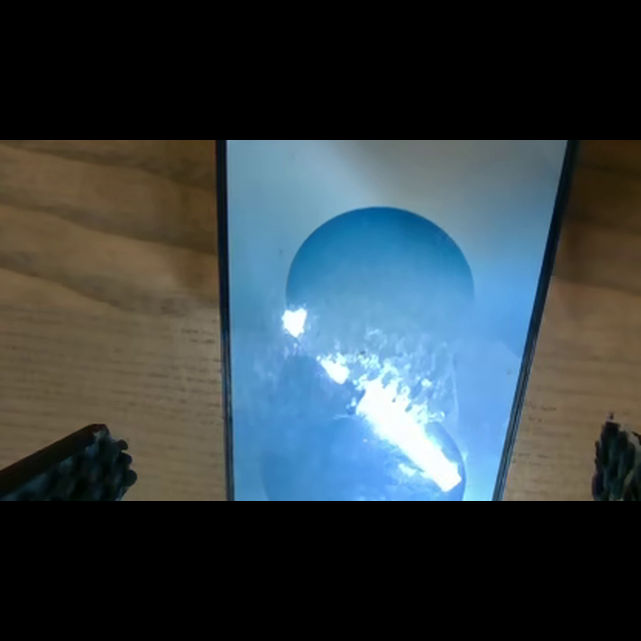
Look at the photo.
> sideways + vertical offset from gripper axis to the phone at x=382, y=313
The offset is 6 millimetres to the right and 14 millimetres up.
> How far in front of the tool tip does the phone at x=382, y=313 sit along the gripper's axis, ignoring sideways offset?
I'd say 32 millimetres.
